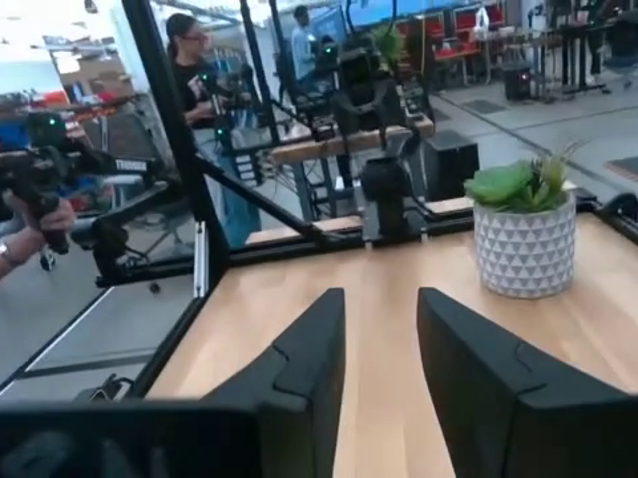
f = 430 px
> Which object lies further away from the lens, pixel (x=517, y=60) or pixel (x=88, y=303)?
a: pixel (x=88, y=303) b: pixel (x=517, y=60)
b
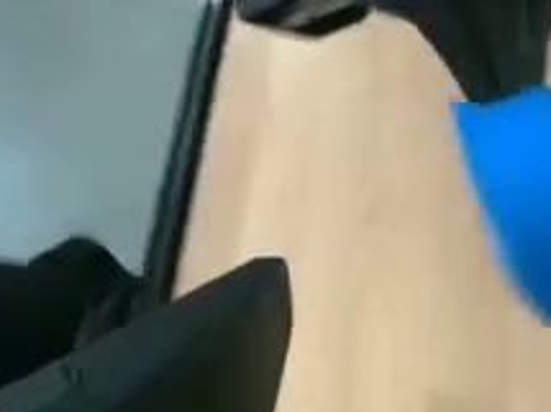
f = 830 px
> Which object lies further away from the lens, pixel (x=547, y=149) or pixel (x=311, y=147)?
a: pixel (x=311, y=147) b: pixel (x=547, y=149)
a
